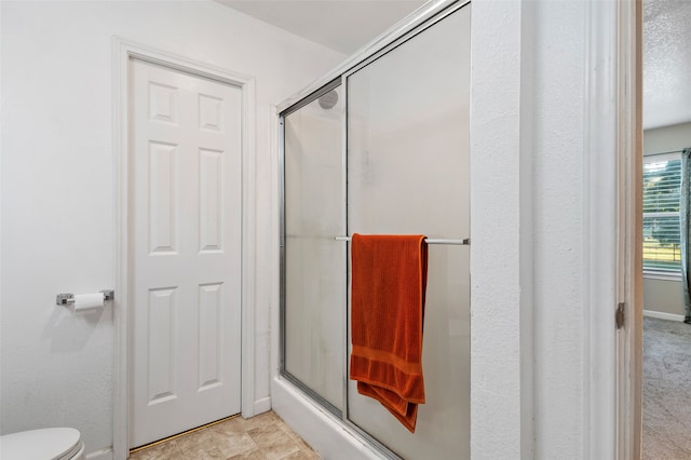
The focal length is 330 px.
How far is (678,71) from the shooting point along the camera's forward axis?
263 cm

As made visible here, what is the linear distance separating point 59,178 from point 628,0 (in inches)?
78.2

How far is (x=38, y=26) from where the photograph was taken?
142cm

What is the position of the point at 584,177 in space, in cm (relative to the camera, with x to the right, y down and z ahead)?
(46, -10, 64)

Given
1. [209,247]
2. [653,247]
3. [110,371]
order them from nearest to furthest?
[110,371] → [209,247] → [653,247]

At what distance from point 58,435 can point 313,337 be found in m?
1.07

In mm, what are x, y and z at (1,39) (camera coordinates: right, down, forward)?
(-1400, -776, 1358)

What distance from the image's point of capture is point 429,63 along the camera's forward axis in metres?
1.19

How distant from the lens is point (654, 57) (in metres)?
2.42

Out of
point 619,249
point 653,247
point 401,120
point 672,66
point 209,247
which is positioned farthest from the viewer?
point 653,247

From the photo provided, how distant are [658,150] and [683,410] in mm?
3543

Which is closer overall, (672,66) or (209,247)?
(209,247)

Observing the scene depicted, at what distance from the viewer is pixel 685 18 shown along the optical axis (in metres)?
1.94

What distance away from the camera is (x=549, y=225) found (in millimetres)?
687

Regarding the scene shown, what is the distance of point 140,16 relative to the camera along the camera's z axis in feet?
5.41

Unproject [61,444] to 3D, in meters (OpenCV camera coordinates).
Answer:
(-0.99, 0.75, 1.17)

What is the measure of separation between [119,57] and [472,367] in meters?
1.95

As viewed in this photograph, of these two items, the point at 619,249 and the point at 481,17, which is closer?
the point at 619,249

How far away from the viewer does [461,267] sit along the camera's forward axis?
43.0 inches

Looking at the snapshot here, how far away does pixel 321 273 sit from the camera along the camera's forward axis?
1.77 metres

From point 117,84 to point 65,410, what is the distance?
4.90ft

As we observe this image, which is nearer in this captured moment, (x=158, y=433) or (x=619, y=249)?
(x=619, y=249)

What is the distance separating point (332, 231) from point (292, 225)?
1.34 feet
